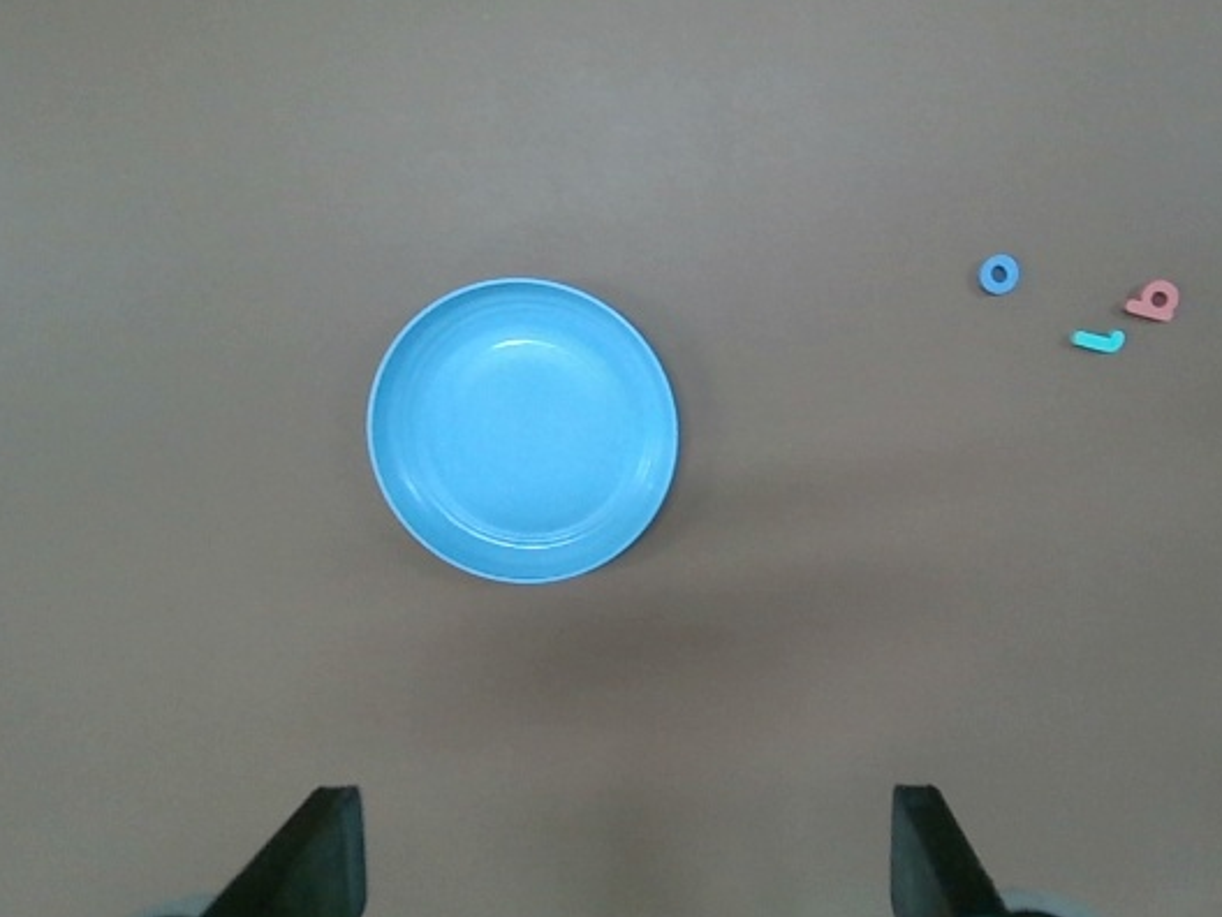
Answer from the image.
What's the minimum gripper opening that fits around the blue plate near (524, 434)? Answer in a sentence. The width of the blue plate near (524, 434) is 199 mm.
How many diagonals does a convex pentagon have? A convex pentagon has five diagonals.
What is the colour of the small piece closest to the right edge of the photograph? Pinkish red.
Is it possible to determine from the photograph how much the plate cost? No, the price of the plate cannot be determined from the photograph.
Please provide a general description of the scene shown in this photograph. A round plate rests on a plain, greyish-brown surface, with three small letter-shaped pieces lying to its right. Two dark gripper fingers are visible along the bottom edge of the image.
